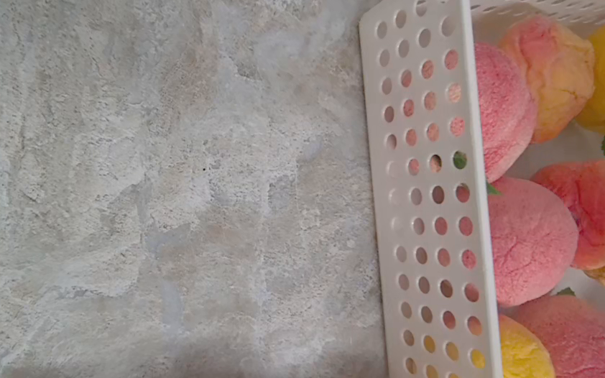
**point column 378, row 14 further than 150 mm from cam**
Yes

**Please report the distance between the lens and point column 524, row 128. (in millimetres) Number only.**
267

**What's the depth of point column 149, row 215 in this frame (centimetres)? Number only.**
23

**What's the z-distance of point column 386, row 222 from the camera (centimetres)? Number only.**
28

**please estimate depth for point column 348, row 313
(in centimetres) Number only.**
28

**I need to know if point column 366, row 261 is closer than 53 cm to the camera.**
Yes

